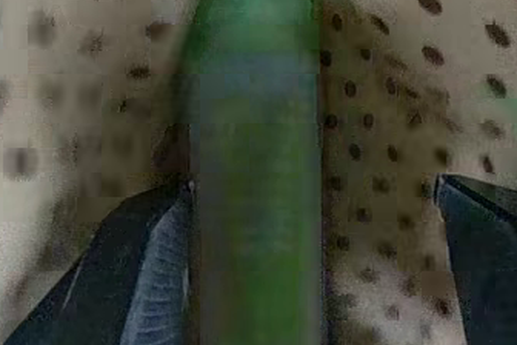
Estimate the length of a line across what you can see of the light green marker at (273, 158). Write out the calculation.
Actual size ≈ 2.3 cm
Opposite edges: (190, 159), (321, 158)
Apparent size = √((321 − 190)² + (159 − 158)²) = 131 px
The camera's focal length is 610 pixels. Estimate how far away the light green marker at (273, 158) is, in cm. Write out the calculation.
Depth = focal length × actual size ÷ apparent size = 610 × 2.3 ÷ 131 = 10.7 cm
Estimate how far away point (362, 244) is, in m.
0.130
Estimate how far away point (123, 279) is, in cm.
7.0
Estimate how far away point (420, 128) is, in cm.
11.5
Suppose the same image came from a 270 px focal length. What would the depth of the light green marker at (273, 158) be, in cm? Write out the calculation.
Depth = focal length × actual size ÷ apparent size = 270 × 2.3 ÷ 131 = 4.7 cm
